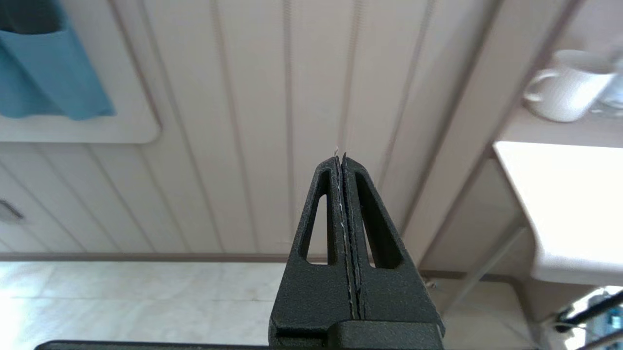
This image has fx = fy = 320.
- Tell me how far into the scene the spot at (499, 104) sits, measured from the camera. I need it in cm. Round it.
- 49 centimetres
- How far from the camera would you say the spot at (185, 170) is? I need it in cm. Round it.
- 85 centimetres
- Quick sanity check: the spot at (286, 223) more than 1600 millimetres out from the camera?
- no
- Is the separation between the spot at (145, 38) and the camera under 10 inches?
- no
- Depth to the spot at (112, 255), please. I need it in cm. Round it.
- 117 centimetres
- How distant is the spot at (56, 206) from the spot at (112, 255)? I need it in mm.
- 293 millimetres
